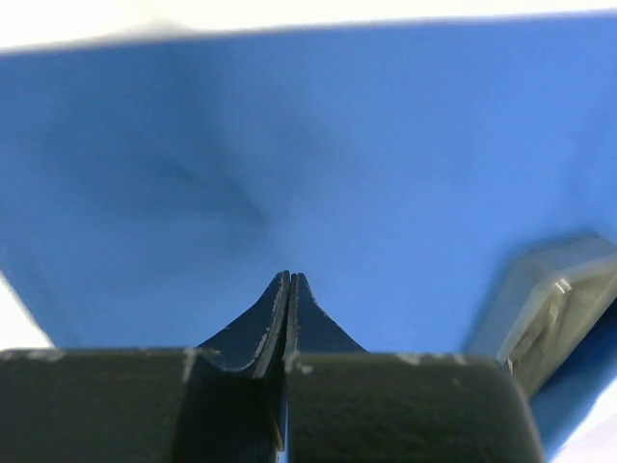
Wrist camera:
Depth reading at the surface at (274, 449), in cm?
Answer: 7.7
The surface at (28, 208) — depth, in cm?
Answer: 14.1
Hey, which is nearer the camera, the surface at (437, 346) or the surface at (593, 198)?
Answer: surface at (593, 198)
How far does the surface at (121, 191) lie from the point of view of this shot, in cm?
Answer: 14.8
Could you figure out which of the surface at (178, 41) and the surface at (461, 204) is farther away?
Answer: surface at (461, 204)
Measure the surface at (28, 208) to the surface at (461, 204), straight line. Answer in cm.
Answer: 20.7
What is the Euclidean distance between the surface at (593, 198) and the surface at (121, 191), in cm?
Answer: 29.0
